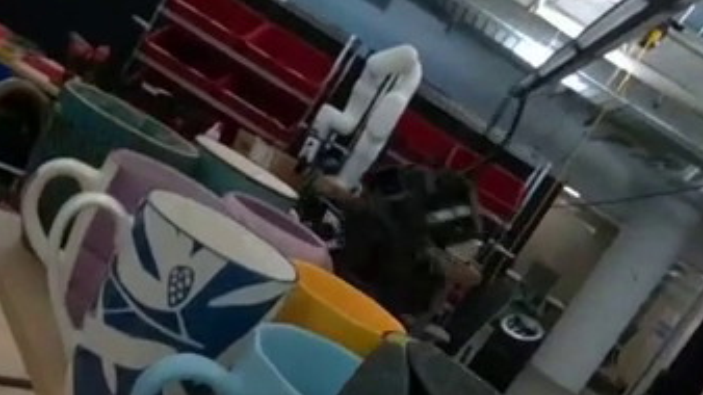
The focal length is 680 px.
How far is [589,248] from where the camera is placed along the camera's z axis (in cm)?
485.5

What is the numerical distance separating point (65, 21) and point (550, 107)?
126.56 inches

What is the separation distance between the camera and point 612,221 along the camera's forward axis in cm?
486.1

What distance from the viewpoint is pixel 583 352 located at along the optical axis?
4.833 meters

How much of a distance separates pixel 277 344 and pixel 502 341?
71.70 inches

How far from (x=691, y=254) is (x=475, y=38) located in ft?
7.216

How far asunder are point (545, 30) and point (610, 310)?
204.6 cm

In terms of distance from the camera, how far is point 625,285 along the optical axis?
483.2cm

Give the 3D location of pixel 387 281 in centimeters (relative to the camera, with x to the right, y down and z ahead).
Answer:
(3.4, 8.0, 63.0)

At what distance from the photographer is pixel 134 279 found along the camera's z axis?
297 millimetres

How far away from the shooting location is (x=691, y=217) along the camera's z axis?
4.856m

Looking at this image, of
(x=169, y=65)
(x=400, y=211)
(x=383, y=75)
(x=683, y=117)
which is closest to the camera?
(x=400, y=211)

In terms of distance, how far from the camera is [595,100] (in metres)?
4.898

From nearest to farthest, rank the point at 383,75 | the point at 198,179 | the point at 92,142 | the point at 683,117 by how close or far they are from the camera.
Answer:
the point at 92,142 < the point at 198,179 < the point at 383,75 < the point at 683,117

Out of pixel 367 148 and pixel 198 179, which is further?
pixel 367 148

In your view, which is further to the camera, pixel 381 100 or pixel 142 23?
pixel 142 23

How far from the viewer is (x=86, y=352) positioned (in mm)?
309

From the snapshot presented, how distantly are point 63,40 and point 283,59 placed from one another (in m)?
1.176

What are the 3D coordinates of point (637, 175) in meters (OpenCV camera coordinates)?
(2.069, -0.150, 4.895)

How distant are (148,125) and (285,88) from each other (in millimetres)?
3300

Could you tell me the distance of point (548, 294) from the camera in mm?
4863

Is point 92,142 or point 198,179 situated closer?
point 92,142

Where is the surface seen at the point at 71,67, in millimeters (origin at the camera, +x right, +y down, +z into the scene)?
(-1298, -597, 3187)
